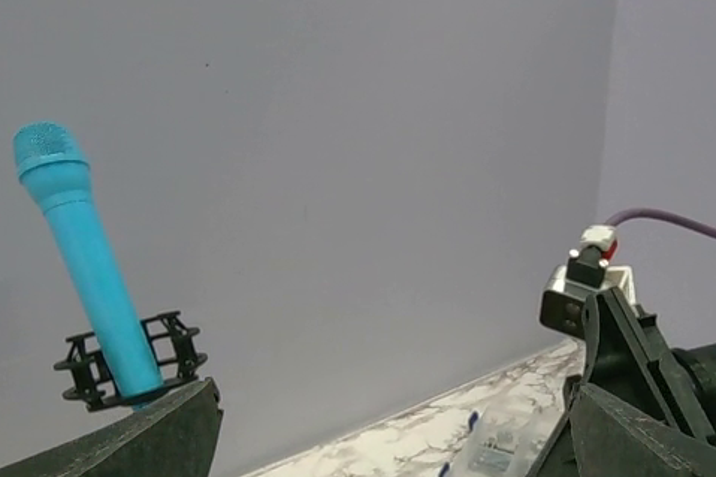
Prompt: Estimate how much forward motion is left before the fingertips draw even with the blue microphone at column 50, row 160. In inches, please.
Response: ~11.1 in

Prompt: Do I correct left or right to get aligned with the blue microphone?
Response: left

